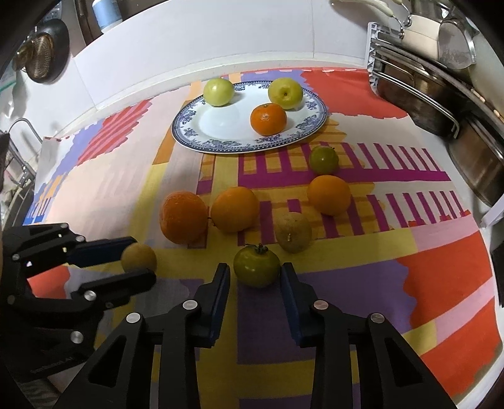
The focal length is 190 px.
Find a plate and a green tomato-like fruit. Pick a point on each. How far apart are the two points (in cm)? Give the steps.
Plate: pixel (205, 128), depth ≈ 24.2 cm
Green tomato-like fruit: pixel (256, 266), depth ≈ 11.1 cm
Offset across the image ≈ 16.5 cm
Depth offset = 24.2 - 11.1 = 13.1 cm
Total distance = sqrt(offset across the image^2 + depth offset^2) = sqrt(16.5^2 + 13.1^2) = 21.1 cm
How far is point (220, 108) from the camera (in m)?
0.270
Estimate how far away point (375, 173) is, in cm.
17.3
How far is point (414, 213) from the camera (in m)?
0.142
